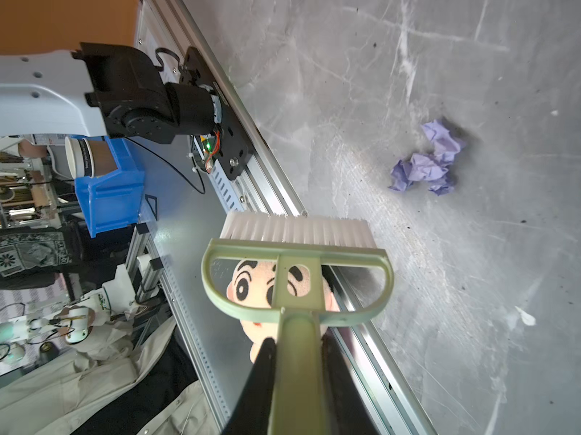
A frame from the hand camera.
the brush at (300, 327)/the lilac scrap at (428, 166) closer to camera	The brush
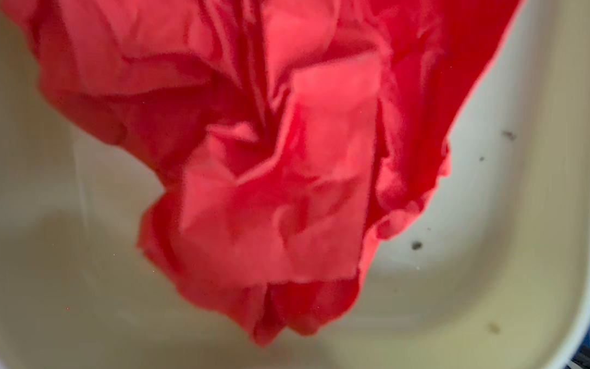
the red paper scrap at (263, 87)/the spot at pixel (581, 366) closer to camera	The red paper scrap at (263, 87)
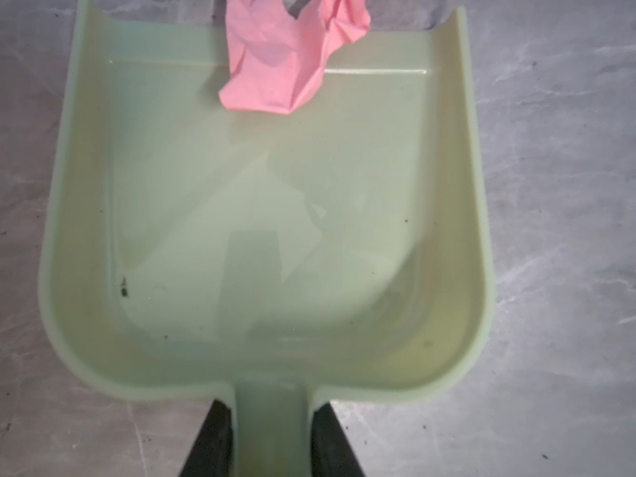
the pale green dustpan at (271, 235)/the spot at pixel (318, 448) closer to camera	The spot at pixel (318, 448)
